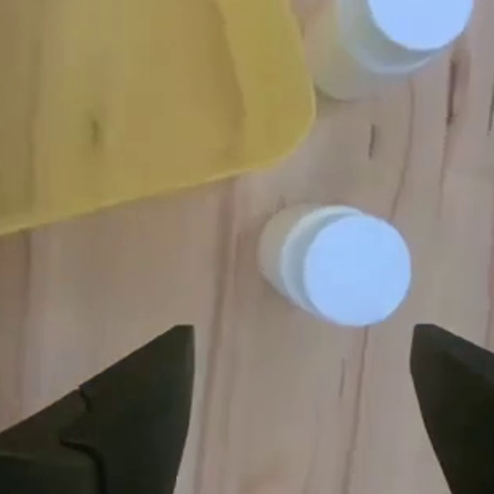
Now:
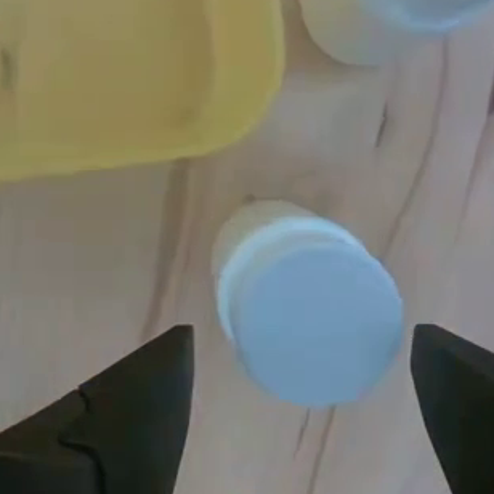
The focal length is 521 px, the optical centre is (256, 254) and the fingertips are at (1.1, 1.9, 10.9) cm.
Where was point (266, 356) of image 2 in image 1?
[328, 296]
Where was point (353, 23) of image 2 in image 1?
[347, 72]
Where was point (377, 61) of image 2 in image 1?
[363, 95]
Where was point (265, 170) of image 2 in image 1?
[290, 184]
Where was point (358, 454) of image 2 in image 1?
[388, 394]
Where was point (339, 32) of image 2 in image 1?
[334, 78]
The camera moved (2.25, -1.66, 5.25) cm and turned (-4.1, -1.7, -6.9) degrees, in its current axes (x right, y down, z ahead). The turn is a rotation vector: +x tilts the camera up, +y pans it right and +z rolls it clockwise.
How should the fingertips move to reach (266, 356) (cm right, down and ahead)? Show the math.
Match in image 1: (328, 296)
Lens distortion: small
Without the rotation = (328, 296) rotated by (4.1, 1.7, 6.9) degrees = (340, 268)
Shift in y = 268 - 356 = -88 px
Pixels from centre = 268 - 254 = 14 px
Depth = (focal length × move down - pixels from centre × move ahead) / shift = (521 × (-1.66) - 14 × 5.25) / (-88) = (-864.86 - 73.5) / (-88) = -938.36 / (-88) = 10.7 cm
Right of the camera = (x - centre x) × depth / focal length = (266 - 256) × 10.7 / 521 = 0.2 cm
Down from the camera = (y - centre y) × depth / focal length = (356 - 254) × 10.7 / 521 = 2.1 cm
Offset = (right, down, depth) - fingertips = (0.2, 2.1, 10.7) - (1.1, 1.9, 10.9) = (-0.9, 0.2, -0.2) cm
Would closing now pinch that exact spot? yes
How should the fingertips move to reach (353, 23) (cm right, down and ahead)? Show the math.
Match in image 1: (347, 72)
Lens distortion: small
Without the rotation = (347, 72) rotated by (4.1, 1.7, 6.9) degrees = (390, 42)
Shift in x = 390 - 353 = 37 px
Pixels from centre = 390 - 256 = 134 px
Depth = (focal length × move right - pixels from centre × move ahead) / shift = (521 × 2.25 - 134 × 5.25) / 37 = (1172.25 - 703.5) / 37 = 468.75 / 37 = 12.7 cm
Right of the camera = (x - centre x) × depth / focal length = (353 - 256) × 12.7 / 521 = 2.4 cm
Down from the camera = (y - centre y) × depth / focal length = (23 - 254) × 12.7 / 521 = -5.6 cm
Offset = (right, down, depth) - fingertips = (2.4, -5.6, 12.7) - (1.1, 1.9, 10.9) = (1.3, -7.5, 1.8) cm
Would closing now pinch that exact spot? no
